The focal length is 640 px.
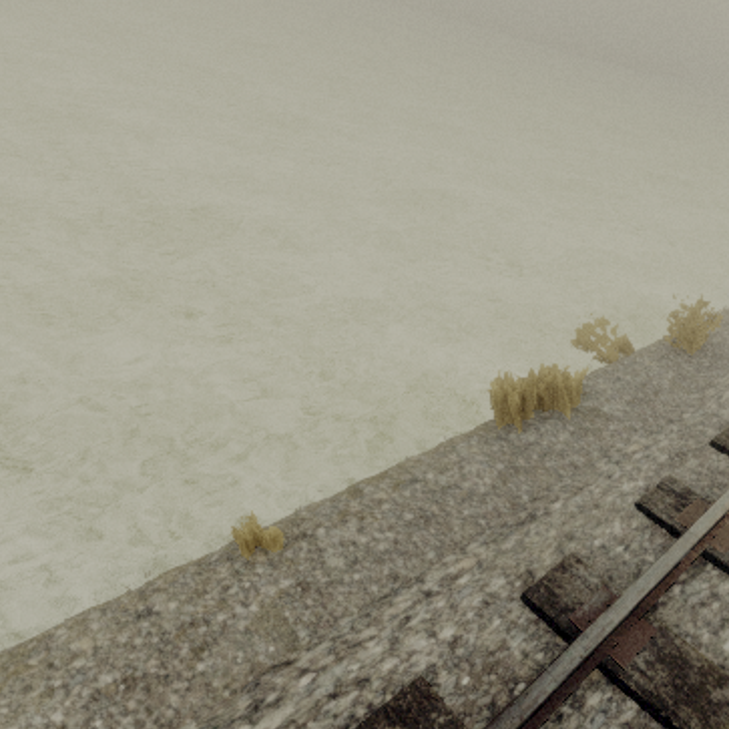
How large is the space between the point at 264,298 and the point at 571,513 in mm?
5828

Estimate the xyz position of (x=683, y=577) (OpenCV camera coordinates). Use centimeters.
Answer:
(217, 144, 418)

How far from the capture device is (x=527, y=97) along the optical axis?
1180 inches

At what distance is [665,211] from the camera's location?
17.2 metres

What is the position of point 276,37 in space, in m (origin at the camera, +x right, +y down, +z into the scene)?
(-3.87, -14.96, 29.33)

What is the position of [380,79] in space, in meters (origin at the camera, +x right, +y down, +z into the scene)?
(0.76, -11.72, 25.91)

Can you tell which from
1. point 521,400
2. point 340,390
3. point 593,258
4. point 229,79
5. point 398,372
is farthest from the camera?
point 229,79

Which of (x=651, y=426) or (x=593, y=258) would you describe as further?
(x=593, y=258)

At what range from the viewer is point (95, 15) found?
2426 cm

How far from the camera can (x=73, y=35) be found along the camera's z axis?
20644 millimetres

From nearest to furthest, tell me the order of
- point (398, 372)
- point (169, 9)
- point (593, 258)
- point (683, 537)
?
point (683, 537)
point (398, 372)
point (593, 258)
point (169, 9)

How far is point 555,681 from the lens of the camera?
10.5 feet

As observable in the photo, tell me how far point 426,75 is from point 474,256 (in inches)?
826

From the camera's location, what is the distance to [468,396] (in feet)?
26.1

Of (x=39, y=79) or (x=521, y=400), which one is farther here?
(x=39, y=79)

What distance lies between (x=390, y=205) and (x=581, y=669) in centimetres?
1124

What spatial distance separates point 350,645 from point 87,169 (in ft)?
36.4

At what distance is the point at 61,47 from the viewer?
19.1m

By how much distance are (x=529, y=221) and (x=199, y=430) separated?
10.0 m

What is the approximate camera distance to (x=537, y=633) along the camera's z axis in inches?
145

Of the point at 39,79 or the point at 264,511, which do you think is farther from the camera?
the point at 39,79

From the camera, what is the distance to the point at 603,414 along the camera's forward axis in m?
5.95
